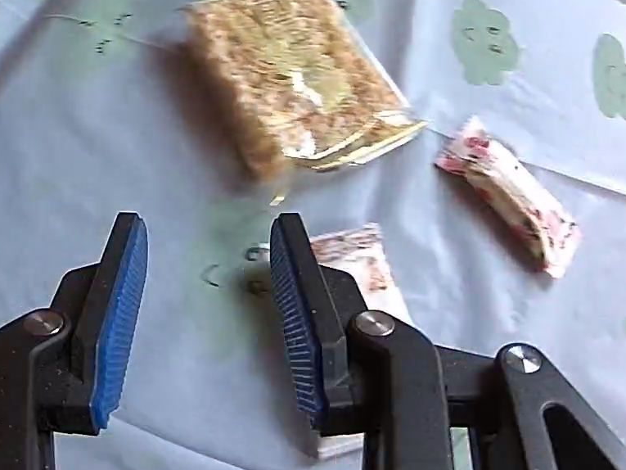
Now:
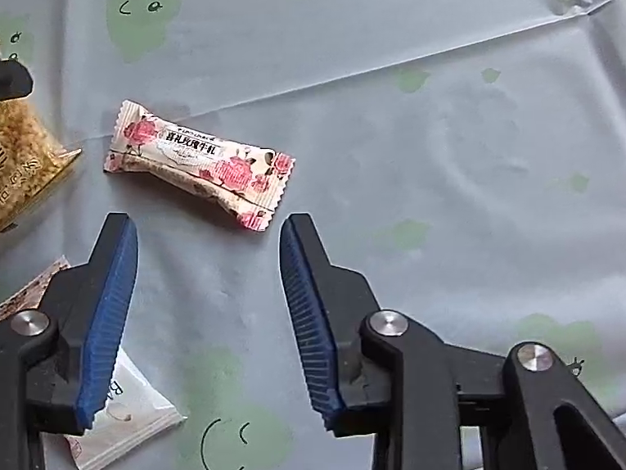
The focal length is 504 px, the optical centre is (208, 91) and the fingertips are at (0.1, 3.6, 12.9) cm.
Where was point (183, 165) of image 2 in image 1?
[522, 197]
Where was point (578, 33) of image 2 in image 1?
out of view
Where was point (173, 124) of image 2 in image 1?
[516, 160]
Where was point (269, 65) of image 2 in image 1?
[577, 153]
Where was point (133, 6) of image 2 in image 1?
[476, 36]
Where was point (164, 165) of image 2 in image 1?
[507, 190]
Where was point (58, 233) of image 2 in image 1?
[369, 198]
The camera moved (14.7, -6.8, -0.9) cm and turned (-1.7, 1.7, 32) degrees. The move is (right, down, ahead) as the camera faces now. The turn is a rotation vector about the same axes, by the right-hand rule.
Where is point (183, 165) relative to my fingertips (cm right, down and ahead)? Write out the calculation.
In image 1: (522, 197)
Lens distortion: too large to triangulate
Depth ≈ 20.3 cm
Right of the camera = (x - centre x) × depth / focal length = (183 - 208) × 20.3 / 504 = -1.0 cm
Down from the camera = (y - centre y) × depth / focal length = (165 - 91) × 20.3 / 504 = 3.0 cm
Offset = (right, down, depth) - fingertips = (-1.0, 3.0, 20.3) - (0.1, 3.6, 12.9) = (-1.1, -0.6, 7.4) cm
Would the fingertips close on that exact spot? no
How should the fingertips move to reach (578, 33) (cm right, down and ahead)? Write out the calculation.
In image 1: out of view, so can't triangulate
Depth ≈ 17.8 cm
Right of the camera ≈ 16.4 cm
Down from the camera ≈ -2.6 cm
Offset = (right, down, depth) - fingertips = (16.4, -2.6, 17.8) - (0.1, 3.6, 12.9) = (16.3, -6.2, 4.9) cm
Would the fingertips close on that exact spot? no
